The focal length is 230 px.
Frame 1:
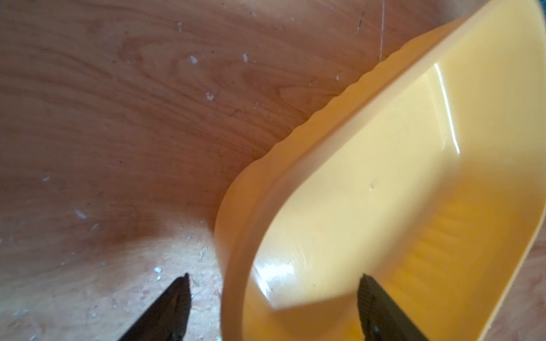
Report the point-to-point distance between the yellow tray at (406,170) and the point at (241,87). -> 0.150 m
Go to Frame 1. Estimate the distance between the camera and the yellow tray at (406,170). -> 0.193 m
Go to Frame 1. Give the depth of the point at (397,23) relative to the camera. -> 0.170 m
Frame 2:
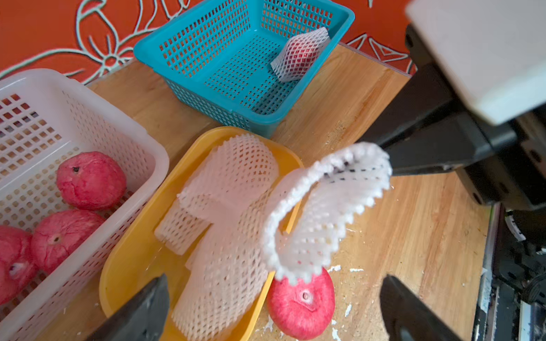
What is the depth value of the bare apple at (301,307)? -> 0.264 m
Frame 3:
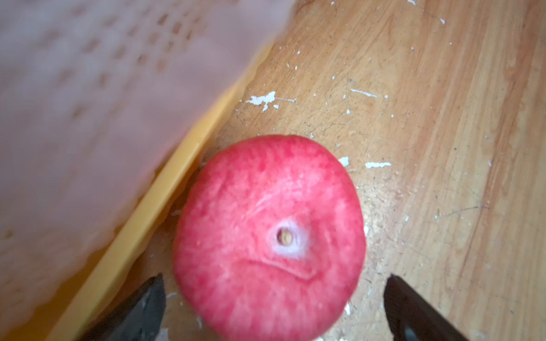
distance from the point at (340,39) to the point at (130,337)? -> 0.200 m
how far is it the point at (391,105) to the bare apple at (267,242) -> 0.146 m
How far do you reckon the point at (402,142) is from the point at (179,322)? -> 0.173 m
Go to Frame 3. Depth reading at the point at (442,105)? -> 0.179 m
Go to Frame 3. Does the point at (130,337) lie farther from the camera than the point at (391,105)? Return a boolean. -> false
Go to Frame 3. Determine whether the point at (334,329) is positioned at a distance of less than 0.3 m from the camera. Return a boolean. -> true
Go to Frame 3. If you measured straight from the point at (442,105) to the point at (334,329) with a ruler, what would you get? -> 0.168 m
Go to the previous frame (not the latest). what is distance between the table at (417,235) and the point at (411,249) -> 0.024 m
